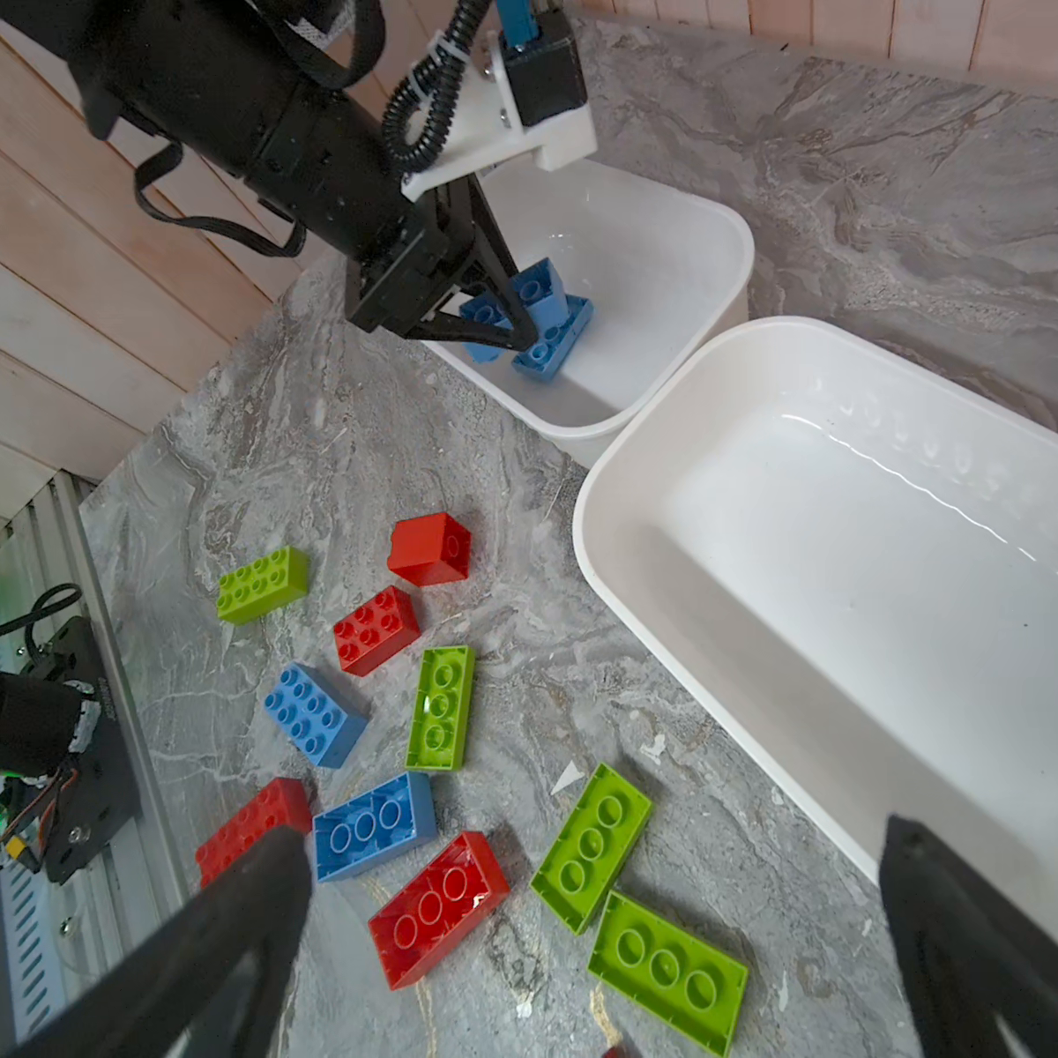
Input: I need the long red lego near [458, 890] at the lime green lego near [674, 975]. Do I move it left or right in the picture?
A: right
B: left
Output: A
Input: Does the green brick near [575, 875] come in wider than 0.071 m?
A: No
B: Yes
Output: A
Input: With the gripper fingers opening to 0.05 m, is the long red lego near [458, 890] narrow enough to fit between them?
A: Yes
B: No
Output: A
